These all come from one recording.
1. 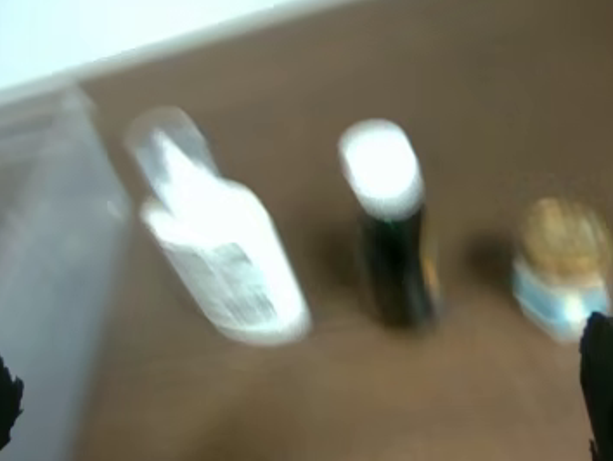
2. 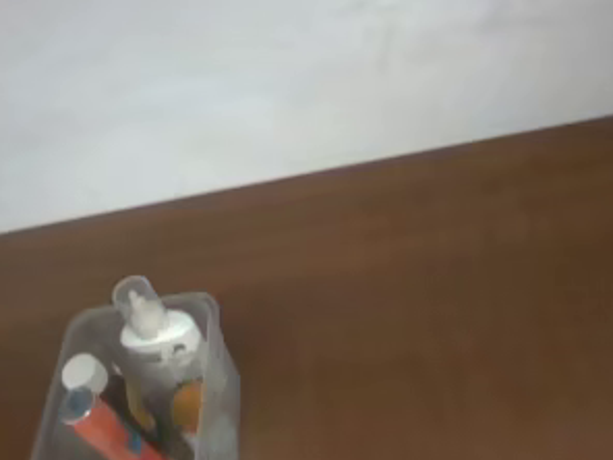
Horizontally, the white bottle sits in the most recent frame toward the left.
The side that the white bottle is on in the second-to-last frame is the left.
